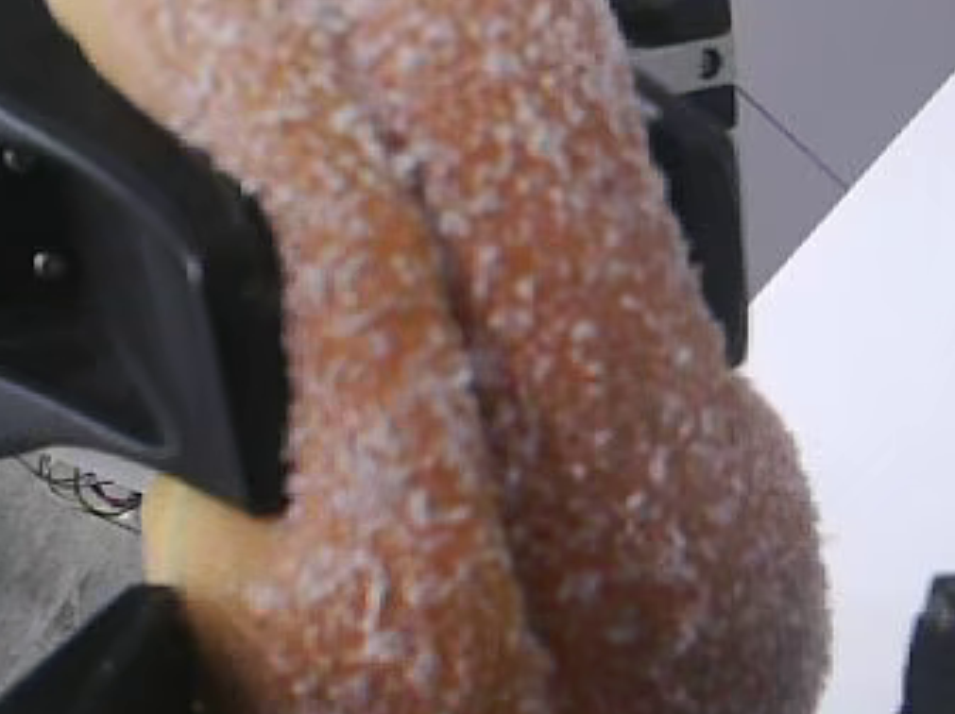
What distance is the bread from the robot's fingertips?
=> 1.9 cm
